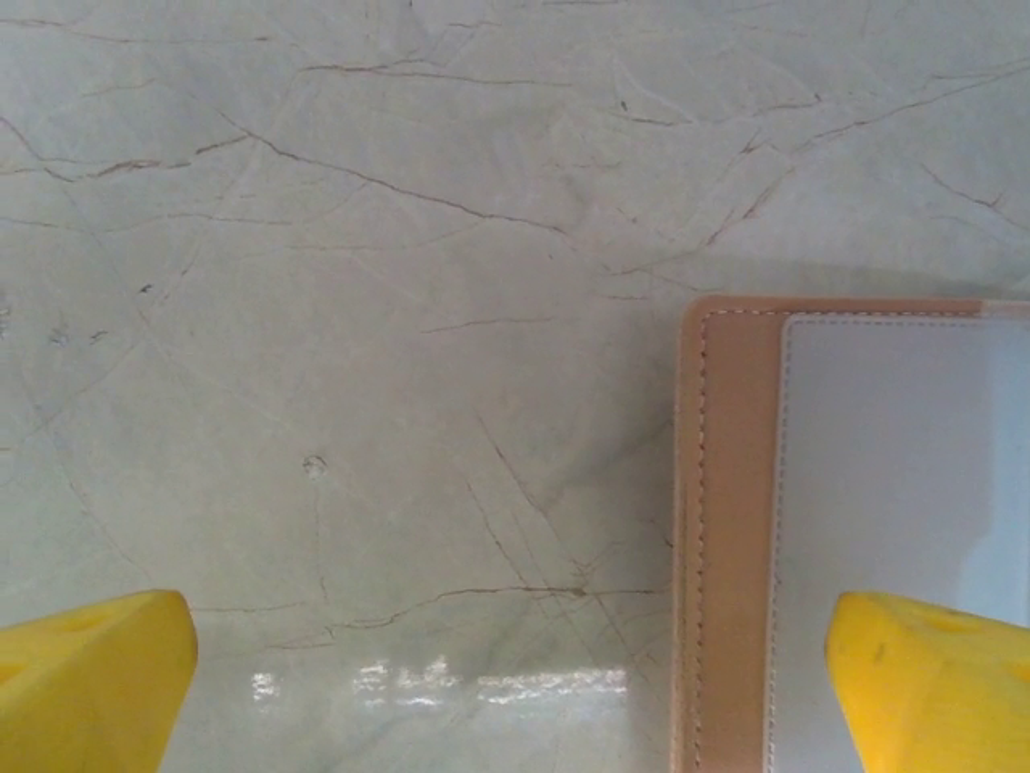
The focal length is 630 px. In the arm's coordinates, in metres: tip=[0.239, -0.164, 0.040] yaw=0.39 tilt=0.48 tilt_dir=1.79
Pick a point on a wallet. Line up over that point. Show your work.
Wallet: at (853, 434)
Spot straight below the gripper: (498, 579)
Gap right in the picture ≈ 0.067 m
Gap up in the picture ≈ 0.026 m
Picture right, in the arm's axes = (cos(yaw), sin(yaw)) = (cos(0.39), sin(0.39)) = (0.925, 0.380)
Picture up, in the arm's axes = (-sin(yaw), cos(yaw)) = (-0.380, 0.925)
Move = gap right · picture right + gap up · picture up = 0.067 · (0.925, 0.380) + 0.026 · (-0.380, 0.925) = (0.052, 0.050) m
Goal = tip + move = (0.239, -0.164) + (0.052, 0.050) = (0.291, -0.114) m
Length of the move = √(0.052² + 0.050²) = 0.072 m
Lined up before the move (within 0.02 m)? 0.072 ≥ 0.02, so no
